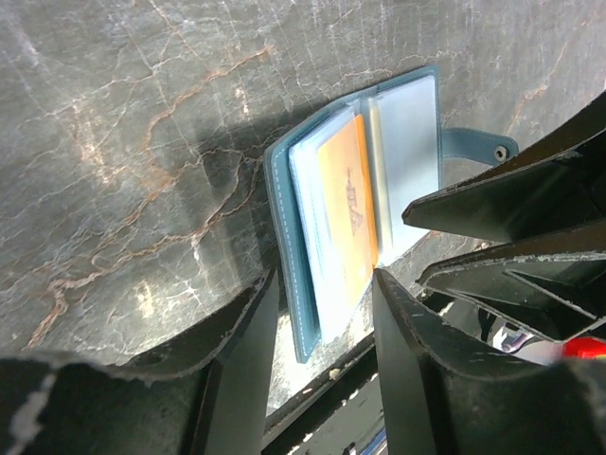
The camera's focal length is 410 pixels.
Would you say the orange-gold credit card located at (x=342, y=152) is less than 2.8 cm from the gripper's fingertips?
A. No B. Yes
A
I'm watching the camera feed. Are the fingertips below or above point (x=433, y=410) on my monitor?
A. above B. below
A
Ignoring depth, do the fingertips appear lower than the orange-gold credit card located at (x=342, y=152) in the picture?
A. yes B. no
A
